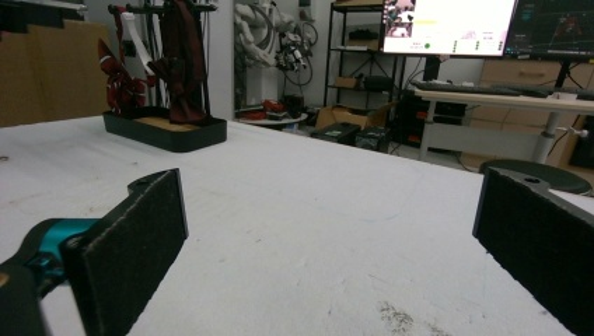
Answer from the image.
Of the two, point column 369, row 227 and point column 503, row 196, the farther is point column 369, row 227.
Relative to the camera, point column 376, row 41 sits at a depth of 3.0 metres.
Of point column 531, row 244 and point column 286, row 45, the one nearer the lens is point column 531, row 244.
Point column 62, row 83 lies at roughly 1.5 metres from the camera.
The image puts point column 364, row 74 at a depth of 3.2 metres.
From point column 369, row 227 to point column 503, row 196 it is 0.2 metres.
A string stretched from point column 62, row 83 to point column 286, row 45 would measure 2.0 metres.
